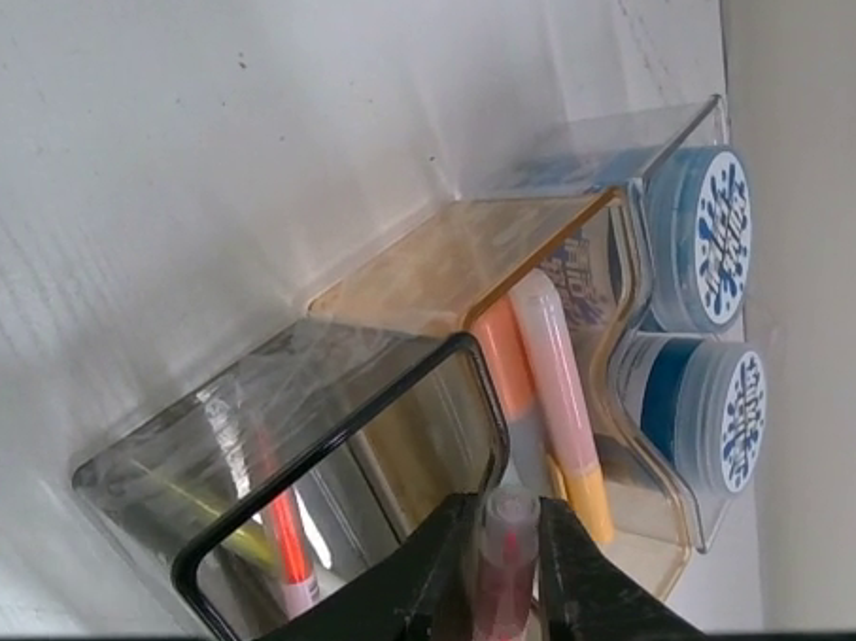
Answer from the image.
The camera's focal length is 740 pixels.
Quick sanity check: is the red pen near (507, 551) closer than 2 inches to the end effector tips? yes
